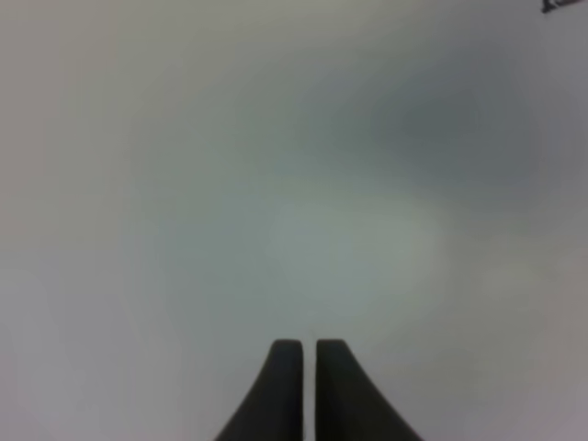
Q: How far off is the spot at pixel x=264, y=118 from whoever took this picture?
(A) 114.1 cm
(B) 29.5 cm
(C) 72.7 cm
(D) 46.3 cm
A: B
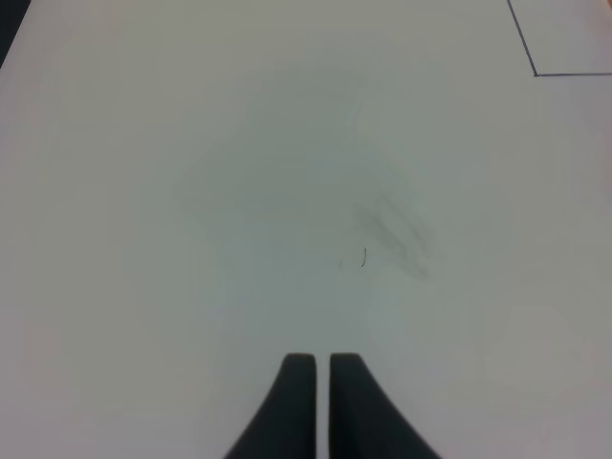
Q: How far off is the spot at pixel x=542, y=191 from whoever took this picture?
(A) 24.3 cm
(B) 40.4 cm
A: B
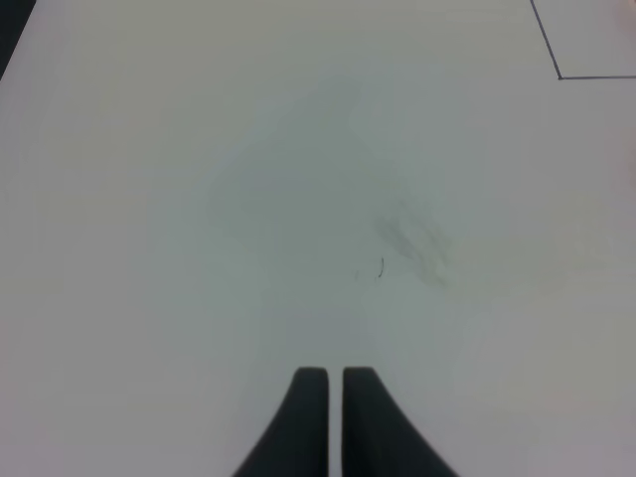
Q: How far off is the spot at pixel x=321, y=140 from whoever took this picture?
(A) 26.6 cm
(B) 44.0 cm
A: B
